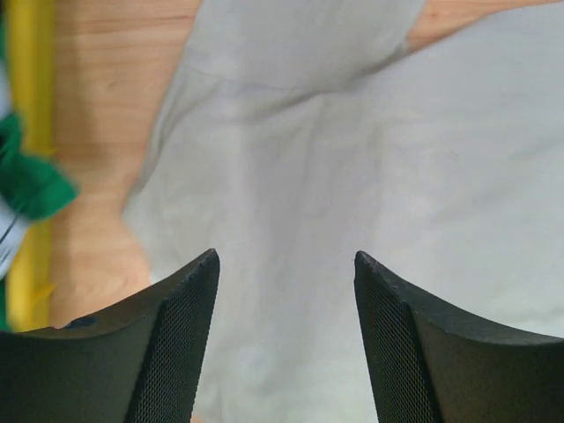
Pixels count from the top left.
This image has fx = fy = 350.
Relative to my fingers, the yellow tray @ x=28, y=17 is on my left.
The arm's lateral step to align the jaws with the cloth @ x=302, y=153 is 0.014 m to the right.
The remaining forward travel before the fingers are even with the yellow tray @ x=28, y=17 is 0.175 m.
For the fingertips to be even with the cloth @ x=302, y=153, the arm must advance 0.173 m.
